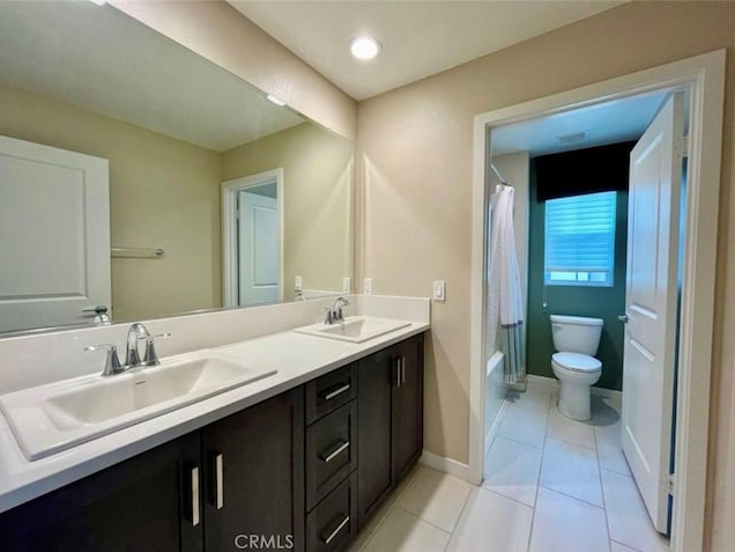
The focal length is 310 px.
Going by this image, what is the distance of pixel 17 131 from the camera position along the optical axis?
37.2 inches

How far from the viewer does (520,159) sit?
3.12m

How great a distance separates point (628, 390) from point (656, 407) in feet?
1.74

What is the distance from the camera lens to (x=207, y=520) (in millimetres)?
827

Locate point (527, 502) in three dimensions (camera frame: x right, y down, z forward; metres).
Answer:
(0.84, 1.19, 1.65)

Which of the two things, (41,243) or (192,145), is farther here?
(192,145)

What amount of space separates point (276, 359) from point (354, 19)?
1.56 meters

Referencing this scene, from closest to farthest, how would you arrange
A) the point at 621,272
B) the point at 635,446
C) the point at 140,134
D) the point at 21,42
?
the point at 21,42 → the point at 140,134 → the point at 635,446 → the point at 621,272

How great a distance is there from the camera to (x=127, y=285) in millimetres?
1189

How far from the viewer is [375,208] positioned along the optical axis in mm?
2125

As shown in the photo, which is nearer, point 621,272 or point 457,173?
point 457,173

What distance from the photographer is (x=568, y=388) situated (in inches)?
99.5

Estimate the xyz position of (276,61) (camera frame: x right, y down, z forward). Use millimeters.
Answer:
(-467, -1100, 1617)

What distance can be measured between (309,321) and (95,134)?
4.17ft

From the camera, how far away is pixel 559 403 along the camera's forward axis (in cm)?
264

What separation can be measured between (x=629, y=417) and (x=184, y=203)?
2724 mm

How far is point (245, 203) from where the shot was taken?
166 centimetres

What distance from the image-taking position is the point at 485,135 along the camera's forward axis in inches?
67.4

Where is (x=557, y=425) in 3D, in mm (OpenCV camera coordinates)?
(1471, 1153, 2436)

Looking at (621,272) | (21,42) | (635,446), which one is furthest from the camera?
(621,272)

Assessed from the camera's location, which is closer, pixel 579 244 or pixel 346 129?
pixel 346 129

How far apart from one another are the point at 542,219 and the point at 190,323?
10.5 ft

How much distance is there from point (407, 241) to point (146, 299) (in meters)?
1.39
